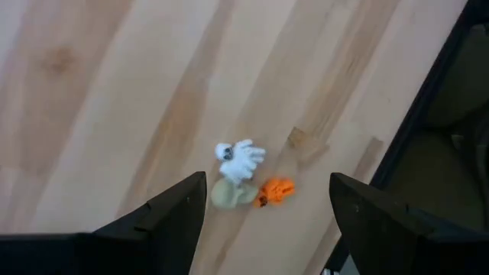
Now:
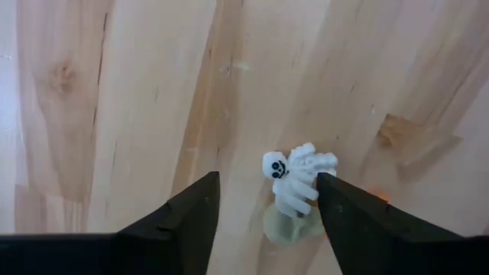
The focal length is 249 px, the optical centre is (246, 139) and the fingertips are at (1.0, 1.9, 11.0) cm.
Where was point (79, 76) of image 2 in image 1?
[77, 62]
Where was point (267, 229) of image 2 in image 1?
[215, 198]
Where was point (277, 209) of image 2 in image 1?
[224, 182]
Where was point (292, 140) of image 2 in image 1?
[236, 136]
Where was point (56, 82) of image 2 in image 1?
[50, 62]
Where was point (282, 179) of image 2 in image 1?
[229, 161]
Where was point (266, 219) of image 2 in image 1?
[214, 191]
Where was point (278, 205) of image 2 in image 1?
[225, 179]
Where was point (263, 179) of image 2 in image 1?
[214, 163]
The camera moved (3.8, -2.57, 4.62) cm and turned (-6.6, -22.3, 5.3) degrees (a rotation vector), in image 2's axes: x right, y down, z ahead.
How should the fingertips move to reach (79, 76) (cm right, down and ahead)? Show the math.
Same point in image 1: (77, 62)
Lens distortion: small
With the camera's turn undone = (77, 62) rotated by (6.6, 22.3, -5.3) degrees = (184, 55)
Parallax in x = 184 - 79 = 105 px
Pixels from centre = 184 - 246 = -62 px
Depth = (focal length · move right - pixels from centre · move ahead) / parallax = (249 · 3.8 - (-62) · 4.62) / 105 = (946.2 - (-286.44)) / 105 = 1232.64 / 105 = 11.7 cm
Right of the camera ≈ -8.0 cm
Down from the camera ≈ -3.0 cm
From the fingertips = (right, down, depth) - fingertips = (-8.0, -3.0, 11.7) - (1.0, 1.9, 11.0) = (-9.0, -4.9, 0.7) cm
Would closing now pinch that exact spot? no
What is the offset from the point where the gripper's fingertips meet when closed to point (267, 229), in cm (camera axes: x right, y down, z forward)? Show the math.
Same point in image 1: (215, 198)
Lens distortion: small
With the camera's turn undone = (215, 198) rotated by (6.6, 22.3, -5.3) degrees = (318, 168)
Parallax in y = 168 - 229 = -61 px
Pixels from centre = 168 - 139 = 29 px
Depth = (focal length · move down - pixels from centre · move ahead) / parallax = (249 · (-2.57) - 29 · 4.62) / (-61) = (-639.93 - 133.98) / (-61) = -773.91 / (-61) = 12.7 cm
Right of the camera = (x - centre x) · depth / focal length = (267 - 246) · 12.7 / 249 = 1.1 cm
Down from the camera = (y - centre y) · depth / focal length = (229 - 139) · 12.7 / 249 = 4.6 cm
From the fingertips = (right, down, depth) - fingertips = (1.1, 4.6, 12.7) - (1.0, 1.9, 11.0) = (0.1, 2.7, 1.7) cm
Would closing now pinch that exact spot? no
